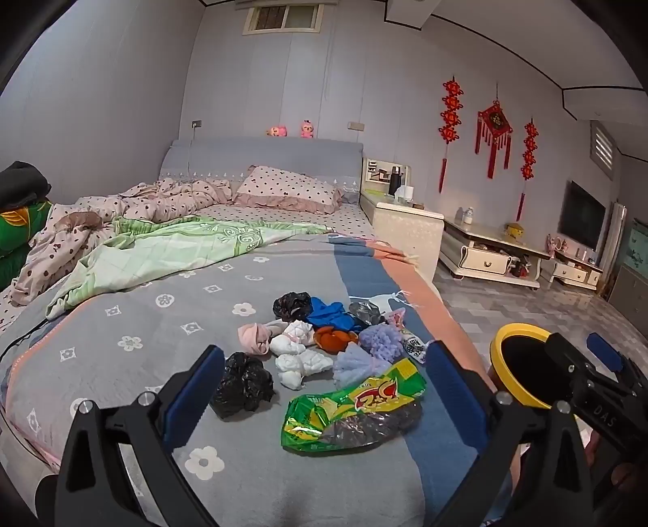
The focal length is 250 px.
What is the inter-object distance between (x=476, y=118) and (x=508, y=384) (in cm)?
290.7

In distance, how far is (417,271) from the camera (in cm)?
72.6

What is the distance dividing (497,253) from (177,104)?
11.939 feet

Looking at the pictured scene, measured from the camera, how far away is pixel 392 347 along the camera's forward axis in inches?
13.80

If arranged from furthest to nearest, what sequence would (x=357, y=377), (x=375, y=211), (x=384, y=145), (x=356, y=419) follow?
1. (x=384, y=145)
2. (x=375, y=211)
3. (x=357, y=377)
4. (x=356, y=419)

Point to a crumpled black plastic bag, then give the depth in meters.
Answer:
(243,383), 0.244 meters

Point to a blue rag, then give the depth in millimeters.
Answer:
(330, 316), 421 millimeters

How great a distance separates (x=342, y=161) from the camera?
6.698ft

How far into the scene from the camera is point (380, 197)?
1.73m

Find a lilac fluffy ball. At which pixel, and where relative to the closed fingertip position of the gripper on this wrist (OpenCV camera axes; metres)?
(381, 341), offset (0.086, 0.062, 0.228)

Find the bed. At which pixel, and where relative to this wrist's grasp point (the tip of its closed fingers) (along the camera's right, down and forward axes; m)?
(122, 308), offset (-0.420, 0.032, 0.261)

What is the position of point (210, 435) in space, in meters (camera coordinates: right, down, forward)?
(-0.126, 0.175, 0.214)

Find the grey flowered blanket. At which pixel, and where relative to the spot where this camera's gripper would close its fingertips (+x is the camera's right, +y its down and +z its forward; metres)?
(134,324), offset (-0.354, 0.056, 0.230)

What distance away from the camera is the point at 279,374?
0.997 ft

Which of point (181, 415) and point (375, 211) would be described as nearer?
point (181, 415)

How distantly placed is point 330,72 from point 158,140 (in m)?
1.85

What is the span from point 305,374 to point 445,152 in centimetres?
270.4

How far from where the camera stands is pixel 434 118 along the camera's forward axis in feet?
6.67

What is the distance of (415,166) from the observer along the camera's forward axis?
2.27 meters

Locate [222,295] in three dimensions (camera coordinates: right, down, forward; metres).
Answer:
(-0.223, 0.041, 0.517)

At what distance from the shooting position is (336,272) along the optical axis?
2.186ft

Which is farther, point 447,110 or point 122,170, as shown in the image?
point 447,110
